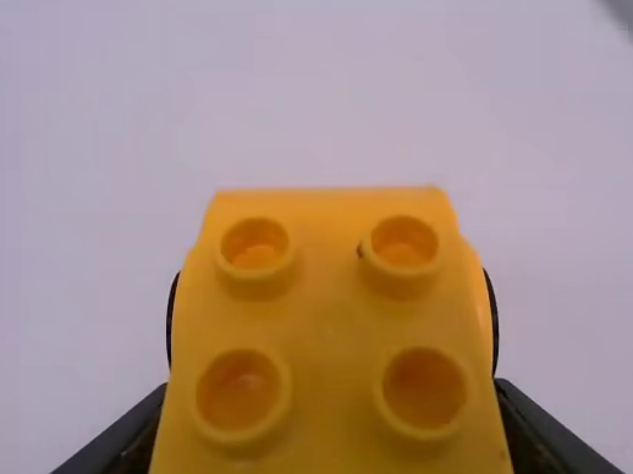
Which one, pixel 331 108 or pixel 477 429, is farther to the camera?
pixel 331 108

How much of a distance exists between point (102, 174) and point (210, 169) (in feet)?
0.136

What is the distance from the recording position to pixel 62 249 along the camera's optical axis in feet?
0.569

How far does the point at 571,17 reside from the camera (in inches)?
12.17

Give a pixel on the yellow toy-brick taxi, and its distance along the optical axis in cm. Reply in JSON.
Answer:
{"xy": [332, 340], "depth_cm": 6.3}

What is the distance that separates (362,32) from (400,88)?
0.040 meters

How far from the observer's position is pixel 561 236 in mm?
230

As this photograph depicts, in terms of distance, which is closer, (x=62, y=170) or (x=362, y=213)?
(x=362, y=213)

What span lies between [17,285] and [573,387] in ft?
0.716

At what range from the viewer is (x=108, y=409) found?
6.16 inches

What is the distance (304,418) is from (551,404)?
0.173m

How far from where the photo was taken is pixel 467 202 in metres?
0.225

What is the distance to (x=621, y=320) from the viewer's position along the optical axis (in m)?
0.218

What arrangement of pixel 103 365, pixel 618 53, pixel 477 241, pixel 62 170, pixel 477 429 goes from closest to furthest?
pixel 477 429 → pixel 103 365 → pixel 62 170 → pixel 477 241 → pixel 618 53

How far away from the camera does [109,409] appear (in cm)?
15.7

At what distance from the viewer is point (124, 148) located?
195 mm

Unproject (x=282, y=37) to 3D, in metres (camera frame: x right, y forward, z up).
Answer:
(-0.017, 0.239, 0.100)

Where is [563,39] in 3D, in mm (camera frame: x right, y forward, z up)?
(158, 297, 126)
